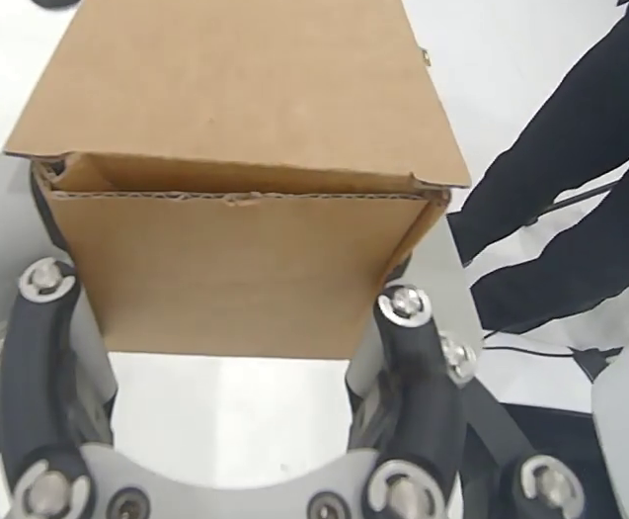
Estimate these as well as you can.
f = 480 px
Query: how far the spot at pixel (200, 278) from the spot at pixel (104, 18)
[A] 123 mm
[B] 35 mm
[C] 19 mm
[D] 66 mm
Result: [D]
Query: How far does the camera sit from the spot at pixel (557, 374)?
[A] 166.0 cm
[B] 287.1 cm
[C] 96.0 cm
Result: [C]
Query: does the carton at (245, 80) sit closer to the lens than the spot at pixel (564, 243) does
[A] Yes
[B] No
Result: [A]
